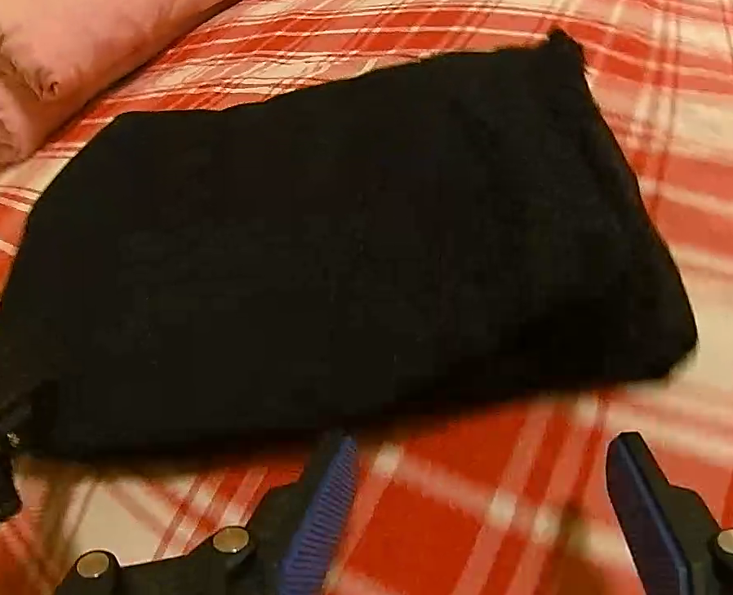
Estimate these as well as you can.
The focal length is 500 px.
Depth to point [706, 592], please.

0.054 m.

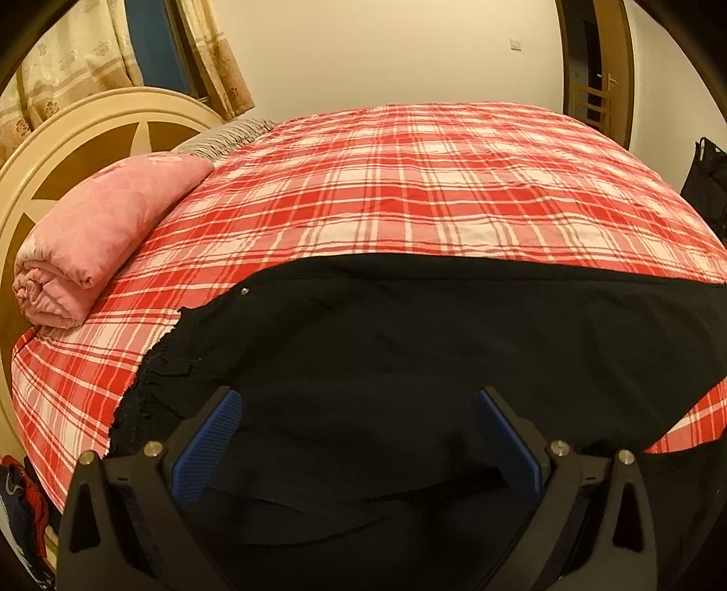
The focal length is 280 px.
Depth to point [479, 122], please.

0.653 m.

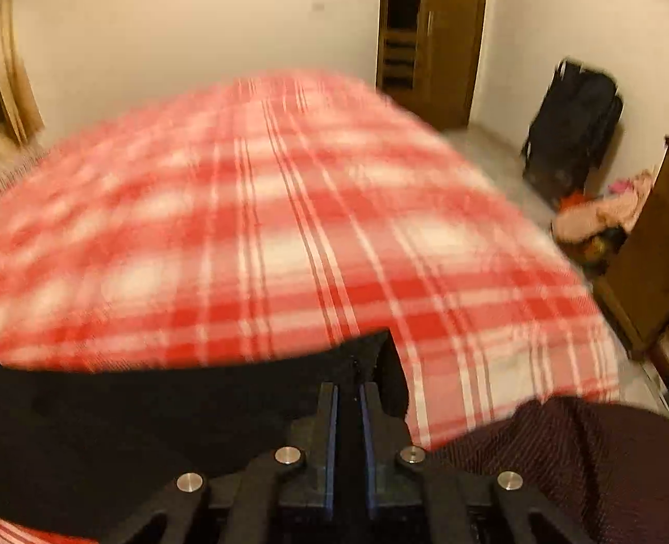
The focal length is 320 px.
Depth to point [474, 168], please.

0.494 m.

